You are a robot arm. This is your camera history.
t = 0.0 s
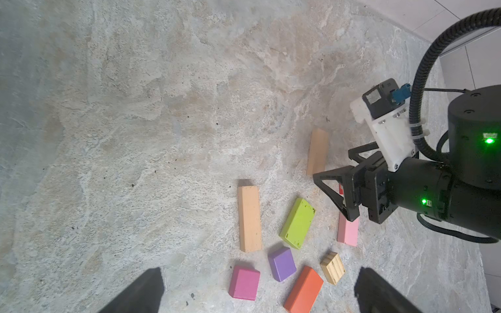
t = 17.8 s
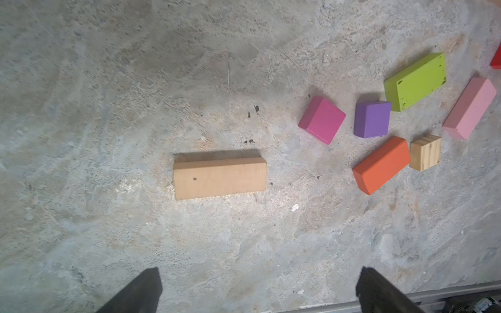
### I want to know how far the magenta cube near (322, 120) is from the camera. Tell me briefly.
Roughly 18.8 centimetres.

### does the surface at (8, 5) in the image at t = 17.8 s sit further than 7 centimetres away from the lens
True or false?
True

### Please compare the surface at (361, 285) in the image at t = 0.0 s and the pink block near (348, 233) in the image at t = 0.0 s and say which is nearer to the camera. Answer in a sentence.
The surface at (361, 285) in the image at t = 0.0 s is closest.

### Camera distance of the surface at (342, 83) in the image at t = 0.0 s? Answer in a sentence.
Its depth is about 42.3 centimetres.

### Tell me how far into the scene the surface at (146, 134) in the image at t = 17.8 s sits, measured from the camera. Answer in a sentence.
The depth is 16.8 centimetres.

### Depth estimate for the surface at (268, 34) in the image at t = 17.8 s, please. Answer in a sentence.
Its depth is about 17.0 centimetres.

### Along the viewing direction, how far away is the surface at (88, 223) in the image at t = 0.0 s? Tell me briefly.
Close to 22.0 centimetres.

